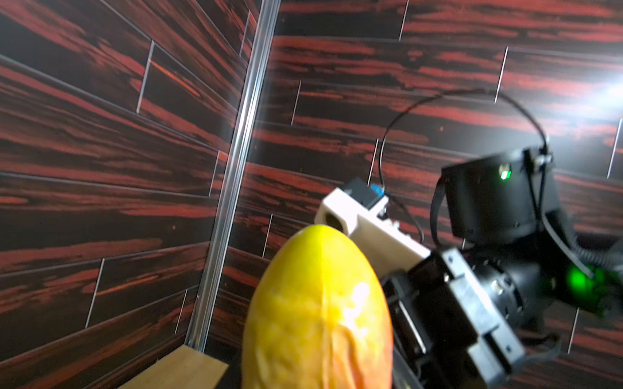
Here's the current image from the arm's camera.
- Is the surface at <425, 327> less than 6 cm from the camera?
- Nope.
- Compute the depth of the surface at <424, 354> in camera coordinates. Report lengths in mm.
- ~134 mm.
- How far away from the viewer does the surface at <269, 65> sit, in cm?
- ~68.2 cm.
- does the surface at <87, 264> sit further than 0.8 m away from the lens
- Nope.
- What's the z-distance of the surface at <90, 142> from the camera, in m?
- ~0.339 m.
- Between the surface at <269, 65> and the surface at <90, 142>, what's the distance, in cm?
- ~47.1 cm.
